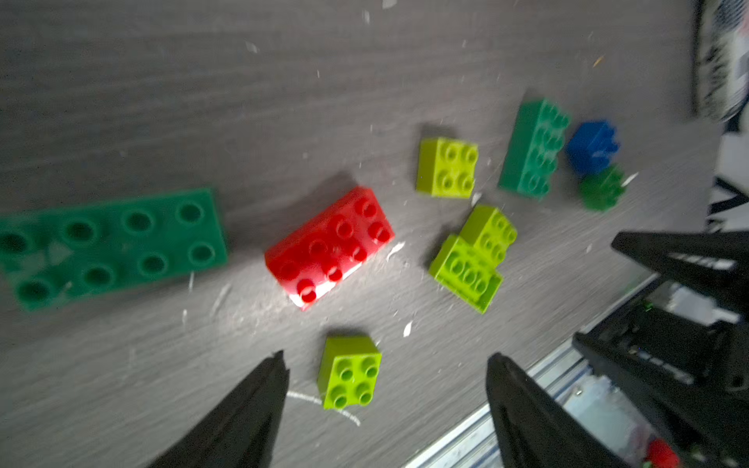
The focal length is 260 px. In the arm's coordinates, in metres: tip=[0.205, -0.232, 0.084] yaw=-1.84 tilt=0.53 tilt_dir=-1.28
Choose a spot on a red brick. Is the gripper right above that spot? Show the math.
Red brick: at (330, 243)
Spot straight below the gripper: (327, 291)
Offset right in the image: about -0.002 m
Offset up in the image: about 0.034 m
Image right, in the arm's axes = (cos(yaw), sin(yaw)) = (cos(-1.84), sin(-1.84)) = (-0.266, -0.964)
Image up, in the arm's axes = (-sin(yaw), cos(yaw)) = (0.964, -0.266)
Move = offset right * image right + offset up * image up = -0.002 * (-0.266, -0.964) + 0.034 * (0.964, -0.266) = (0.033, -0.007) m
Goal = tip + move = (0.205, -0.232) + (0.033, -0.007) = (0.238, -0.239) m
Distance to move = sqrt(0.033^2 + (-0.007)^2) = 0.034 m
Lined up (within 0.02 m)? 0.034 >= 0.02, so no
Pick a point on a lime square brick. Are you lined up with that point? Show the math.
Lime square brick: at (350, 373)
Spot straight below the gripper: (327, 291)
Offset right in the image: about 0.008 m
Offset up in the image: about -0.043 m
Image right, in the arm's axes = (cos(yaw), sin(yaw)) = (cos(-1.84), sin(-1.84)) = (-0.266, -0.964)
Image up, in the arm's axes = (-sin(yaw), cos(yaw)) = (0.964, -0.266)
Move = offset right * image right + offset up * image up = 0.008 * (-0.266, -0.964) + (-0.043) * (0.964, -0.266) = (-0.044, 0.004) m
Goal = tip + move = (0.205, -0.232) + (-0.044, 0.004) = (0.161, -0.228) m
Distance to move = sqrt((-0.044)^2 + 0.004^2) = 0.044 m
Lined up (within 0.02 m)? 0.044 >= 0.02, so no
